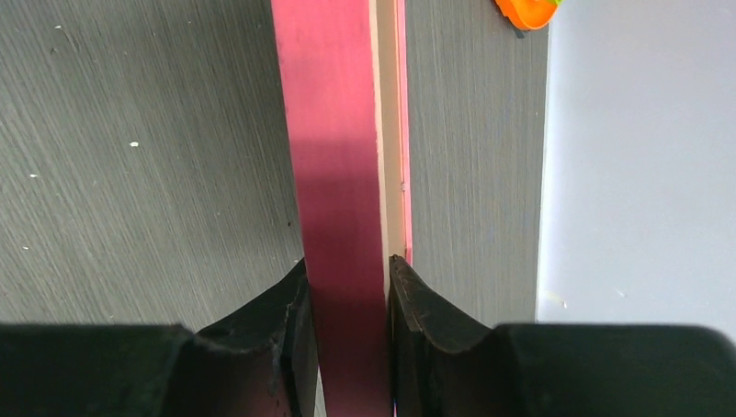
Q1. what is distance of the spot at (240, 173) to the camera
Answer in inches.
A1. 13.1 in

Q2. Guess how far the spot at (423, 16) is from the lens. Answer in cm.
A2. 40.2 cm

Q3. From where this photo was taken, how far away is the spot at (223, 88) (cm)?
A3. 30.9 cm

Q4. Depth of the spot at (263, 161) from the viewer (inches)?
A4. 13.5 in

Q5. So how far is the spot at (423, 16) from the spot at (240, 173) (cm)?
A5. 24.1 cm

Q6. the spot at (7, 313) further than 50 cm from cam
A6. no

